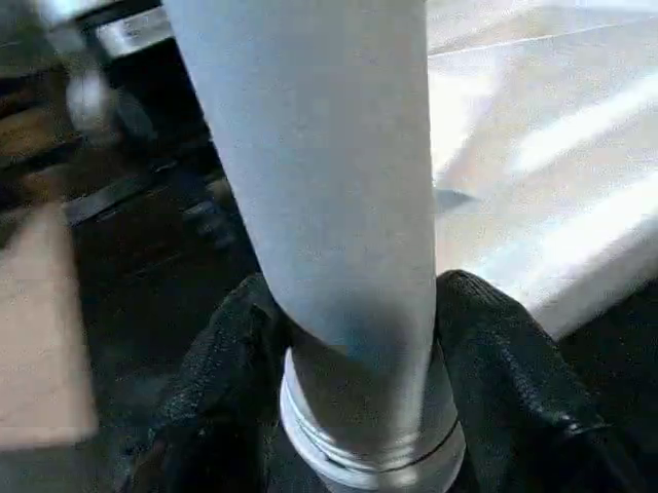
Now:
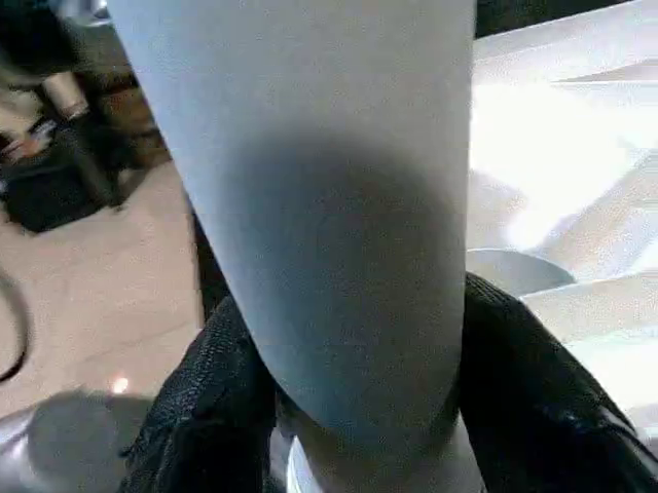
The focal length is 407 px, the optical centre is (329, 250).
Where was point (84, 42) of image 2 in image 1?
out of view
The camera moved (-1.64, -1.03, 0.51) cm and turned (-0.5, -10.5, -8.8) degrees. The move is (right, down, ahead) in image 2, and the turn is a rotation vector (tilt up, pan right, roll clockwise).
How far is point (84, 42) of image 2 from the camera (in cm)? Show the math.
Same point in image 1: out of view, so can't triangulate
Depth ≈ 21.7 cm
